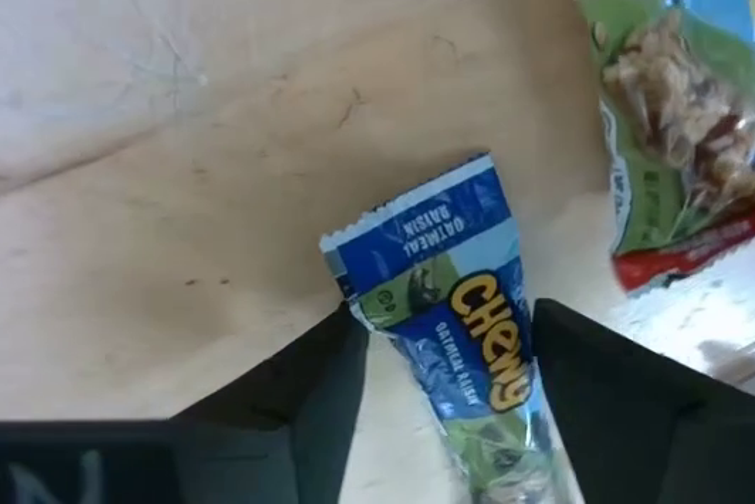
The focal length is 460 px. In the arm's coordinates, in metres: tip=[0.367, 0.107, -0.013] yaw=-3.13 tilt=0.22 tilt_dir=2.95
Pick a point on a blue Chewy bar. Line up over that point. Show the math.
Blue Chewy bar: at (447, 334)
Spot straight below the gripper: (459, 323)
Error right in the picture ≈ -0.009 m
Error up in the picture ≈ 0.011 m (measured parallel to the ground, though from here the point appears below the landing spot)
Picture right, in the arm's axes = (cos(yaw), sin(yaw)) = (cos(-3.13), sin(-3.13)) = (-1.000, -0.012)
Picture up, in the arm's axes = (-sin(yaw), cos(yaw)) = (0.012, -1.000)
Move = error right * picture right + error up * picture up = -0.009 * (-1.000, -0.012) + 0.011 * (0.012, -1.000) = (0.009, -0.011) m
Goal = tip + move = (0.367, 0.107) + (0.009, -0.011) = (0.376, 0.096) m
Distance to move = sqrt(0.009^2 + (-0.011)^2) = 0.014 m
Lined up before the move (within 0.02 m)? 0.014 < 0.02, so yes
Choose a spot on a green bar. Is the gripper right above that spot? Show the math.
Green bar: at (687, 149)
Spot straight below the gripper: (459, 323)
Error right in the picture ≈ 0.035 m
Error up in the picture ≈ 0.044 m
Picture right, in the arm's axes = (cos(yaw), sin(yaw)) = (cos(-3.13), sin(-3.13)) = (-1.000, -0.012)
Picture up, in the arm's axes = (-sin(yaw), cos(yaw)) = (0.012, -1.000)
Move = error right * picture right + error up * picture up = 0.035 * (-1.000, -0.012) + 0.044 * (0.012, -1.000) = (-0.034, -0.044) m
Goal = tip + move = (0.367, 0.107) + (-0.034, -0.044) = (0.333, 0.063) m
Distance to move = sqrt((-0.034)^2 + (-0.044)^2) = 0.056 m
Lined up (within 0.02 m)? 0.056 >= 0.02, so no
